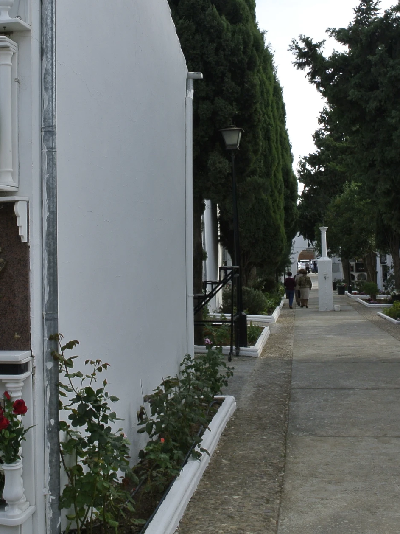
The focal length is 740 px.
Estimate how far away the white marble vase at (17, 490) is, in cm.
409.4
